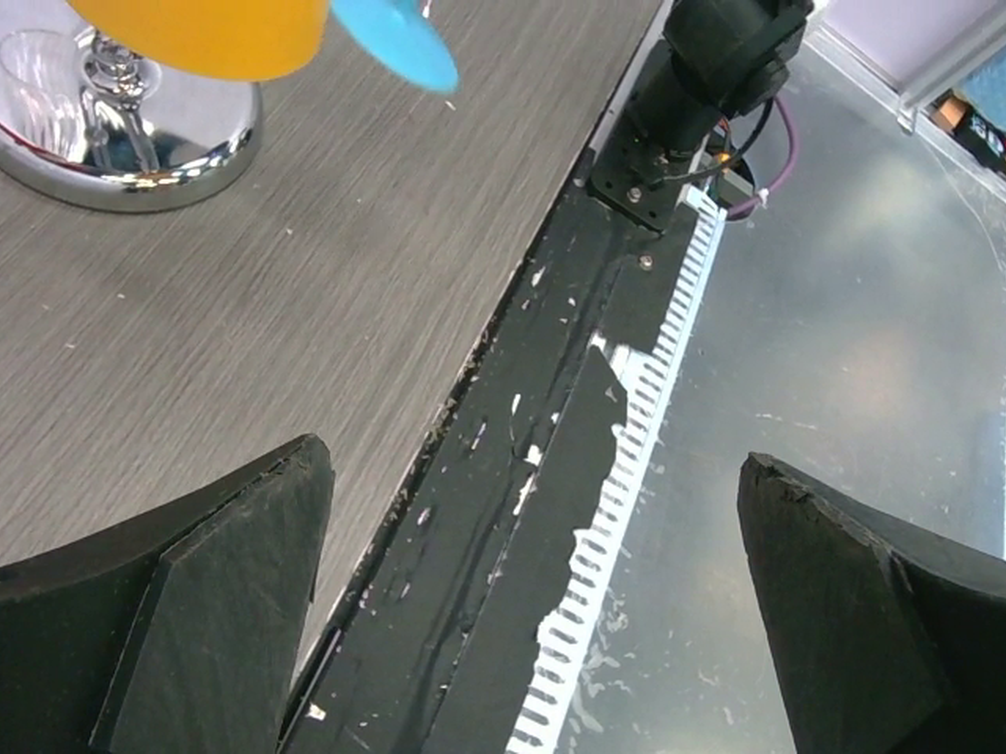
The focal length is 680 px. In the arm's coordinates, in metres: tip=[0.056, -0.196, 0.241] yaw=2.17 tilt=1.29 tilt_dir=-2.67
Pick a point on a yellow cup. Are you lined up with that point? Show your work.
Yellow cup: pixel (239, 40)
Going straight down, the gripper lands at: (352, 576)
Offset right in the image ≈ -0.081 m
Offset up in the image ≈ 0.131 m
Image right, in the arm's axes = (cos(yaw), sin(yaw)) = (cos(2.17), sin(2.17)) = (-0.564, 0.826)
Image up, in the arm's axes = (-sin(yaw), cos(yaw)) = (-0.826, -0.564)
Move = offset right * image right + offset up * image up = -0.081 * (-0.564, 0.826) + 0.131 * (-0.826, -0.564) = (-0.063, -0.141) m
New position = tip + move = (0.056, -0.196) + (-0.063, -0.141) = (-0.007, -0.337) m
Distance to move = sqrt((-0.063)^2 + (-0.141)^2) = 0.154 m
Lined up (within 0.02 m)? 0.154 >= 0.02, so no
